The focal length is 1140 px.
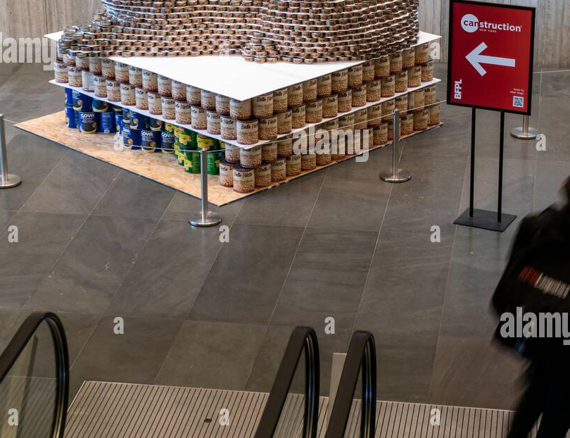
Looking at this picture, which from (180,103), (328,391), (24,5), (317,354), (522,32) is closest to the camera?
(317,354)

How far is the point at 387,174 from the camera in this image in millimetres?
10268

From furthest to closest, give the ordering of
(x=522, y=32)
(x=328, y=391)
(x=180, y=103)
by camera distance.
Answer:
(x=180, y=103)
(x=522, y=32)
(x=328, y=391)

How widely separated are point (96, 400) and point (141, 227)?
260 centimetres

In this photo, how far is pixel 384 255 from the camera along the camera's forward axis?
8.77 meters

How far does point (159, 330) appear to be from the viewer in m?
7.81

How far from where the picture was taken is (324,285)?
8.33 metres

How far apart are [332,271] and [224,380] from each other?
1637 mm

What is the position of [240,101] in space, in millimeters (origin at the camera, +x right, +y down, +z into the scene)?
(-381, -1006, 9735)

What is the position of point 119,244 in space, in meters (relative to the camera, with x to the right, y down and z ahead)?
(-1.30, 0.20, 9.07)

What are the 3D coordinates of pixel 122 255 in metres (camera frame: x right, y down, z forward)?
(-1.26, 0.28, 8.89)

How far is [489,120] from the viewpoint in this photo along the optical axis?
38.0 feet

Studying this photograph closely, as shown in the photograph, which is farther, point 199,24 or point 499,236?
point 199,24

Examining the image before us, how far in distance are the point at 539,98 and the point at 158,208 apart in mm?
4671

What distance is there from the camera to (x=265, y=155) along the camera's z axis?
10032 mm

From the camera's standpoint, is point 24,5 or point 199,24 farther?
point 24,5

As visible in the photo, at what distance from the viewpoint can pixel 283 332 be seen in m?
7.73

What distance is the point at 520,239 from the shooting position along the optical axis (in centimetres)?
545

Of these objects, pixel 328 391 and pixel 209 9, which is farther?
pixel 209 9

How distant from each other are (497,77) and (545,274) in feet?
12.6

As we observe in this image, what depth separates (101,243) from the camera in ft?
29.8

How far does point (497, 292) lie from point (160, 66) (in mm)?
5841

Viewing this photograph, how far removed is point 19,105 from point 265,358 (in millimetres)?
6010
